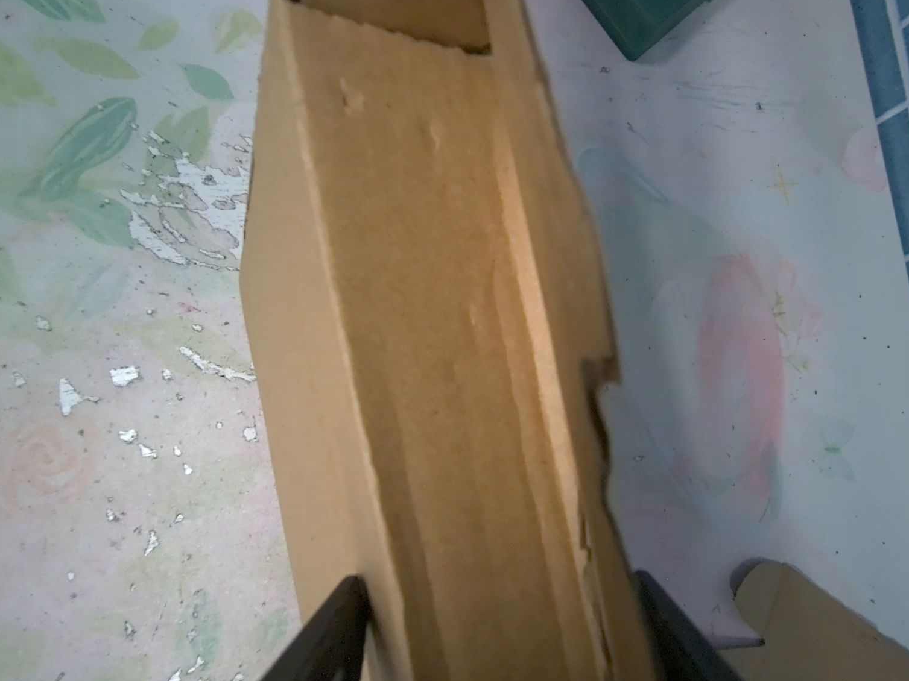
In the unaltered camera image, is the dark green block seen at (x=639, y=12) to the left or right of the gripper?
Right.
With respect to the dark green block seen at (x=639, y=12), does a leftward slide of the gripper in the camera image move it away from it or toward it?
Away from it.
